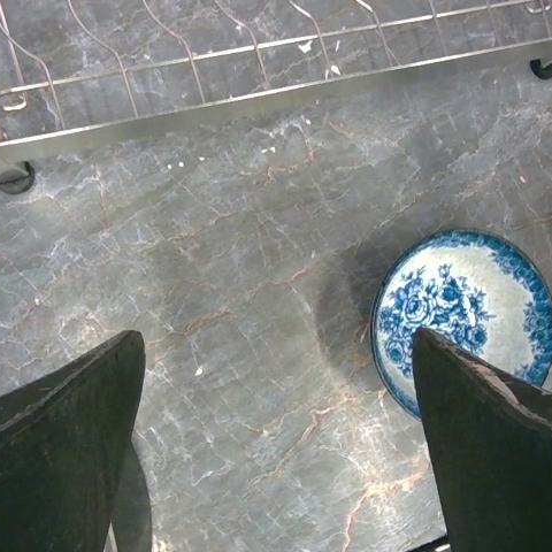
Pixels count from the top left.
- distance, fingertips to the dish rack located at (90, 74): 24.7 cm
